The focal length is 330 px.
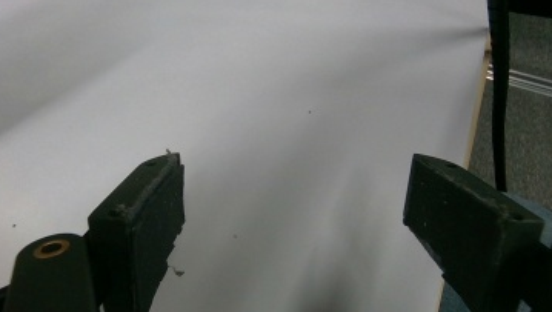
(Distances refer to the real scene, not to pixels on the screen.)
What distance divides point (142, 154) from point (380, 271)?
5.02 inches

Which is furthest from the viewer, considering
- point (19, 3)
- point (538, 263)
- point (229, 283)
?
point (19, 3)

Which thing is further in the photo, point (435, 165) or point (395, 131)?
point (395, 131)

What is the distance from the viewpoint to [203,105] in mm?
195

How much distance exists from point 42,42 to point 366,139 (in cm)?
23.6

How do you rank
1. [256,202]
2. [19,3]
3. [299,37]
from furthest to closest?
[19,3], [299,37], [256,202]

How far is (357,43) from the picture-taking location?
0.233 m

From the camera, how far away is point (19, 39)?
0.237 meters

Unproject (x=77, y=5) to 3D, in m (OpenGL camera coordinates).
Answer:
(-0.162, 0.123, -0.265)

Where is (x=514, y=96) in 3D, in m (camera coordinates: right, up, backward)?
(0.740, 0.186, -1.049)

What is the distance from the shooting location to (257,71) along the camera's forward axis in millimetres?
214

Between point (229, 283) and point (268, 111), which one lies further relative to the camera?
point (268, 111)

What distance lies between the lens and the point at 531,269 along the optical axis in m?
0.070

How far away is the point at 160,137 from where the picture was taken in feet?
0.591

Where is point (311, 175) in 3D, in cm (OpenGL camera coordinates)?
(1.7, -1.0, -16.6)

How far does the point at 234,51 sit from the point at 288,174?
0.106 m

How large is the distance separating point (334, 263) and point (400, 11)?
0.209 m

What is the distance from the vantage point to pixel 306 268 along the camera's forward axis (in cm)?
13.8

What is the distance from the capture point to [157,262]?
7.9cm

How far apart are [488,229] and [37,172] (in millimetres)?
191

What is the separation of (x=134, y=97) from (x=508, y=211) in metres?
0.192

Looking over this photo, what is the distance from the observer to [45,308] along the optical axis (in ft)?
0.163

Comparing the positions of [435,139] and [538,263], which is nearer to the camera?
[538,263]
